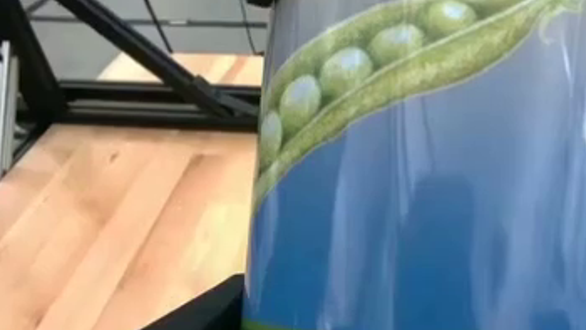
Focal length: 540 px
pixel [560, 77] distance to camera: 7 cm.
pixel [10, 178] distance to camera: 64 cm.
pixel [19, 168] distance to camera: 66 cm.
